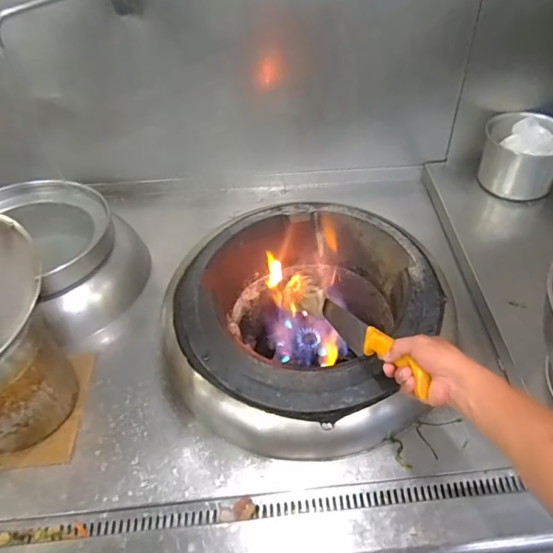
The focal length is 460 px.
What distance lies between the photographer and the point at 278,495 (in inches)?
26.91

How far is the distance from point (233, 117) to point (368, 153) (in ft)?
1.141

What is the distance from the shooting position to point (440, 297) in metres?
0.797

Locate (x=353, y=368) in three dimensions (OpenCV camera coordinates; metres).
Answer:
(0.122, 0.145, 0.689)

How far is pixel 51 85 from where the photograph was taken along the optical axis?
111.4 cm

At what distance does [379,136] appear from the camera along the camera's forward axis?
3.868 ft

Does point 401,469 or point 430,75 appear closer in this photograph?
point 401,469

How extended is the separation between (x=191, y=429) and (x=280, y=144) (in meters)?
0.752

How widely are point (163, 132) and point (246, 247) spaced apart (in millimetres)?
435

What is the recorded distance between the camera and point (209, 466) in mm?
726

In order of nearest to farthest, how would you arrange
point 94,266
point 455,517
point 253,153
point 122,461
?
point 455,517
point 122,461
point 94,266
point 253,153

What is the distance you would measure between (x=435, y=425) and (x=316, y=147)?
0.768m

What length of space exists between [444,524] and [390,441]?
147 mm

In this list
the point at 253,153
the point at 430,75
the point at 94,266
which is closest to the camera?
the point at 94,266

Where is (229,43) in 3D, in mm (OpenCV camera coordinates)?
(-93, -490, 1061)

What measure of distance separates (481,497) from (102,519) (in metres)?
0.581

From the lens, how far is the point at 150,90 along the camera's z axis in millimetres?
1104

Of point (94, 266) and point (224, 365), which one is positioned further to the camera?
point (94, 266)

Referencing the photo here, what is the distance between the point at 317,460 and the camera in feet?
2.365

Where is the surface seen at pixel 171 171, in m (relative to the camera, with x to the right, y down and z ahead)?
(-0.258, -0.258, 1.234)

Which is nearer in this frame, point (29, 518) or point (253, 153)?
point (29, 518)

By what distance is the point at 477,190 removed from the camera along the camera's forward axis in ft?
3.701

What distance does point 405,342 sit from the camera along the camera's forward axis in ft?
1.839
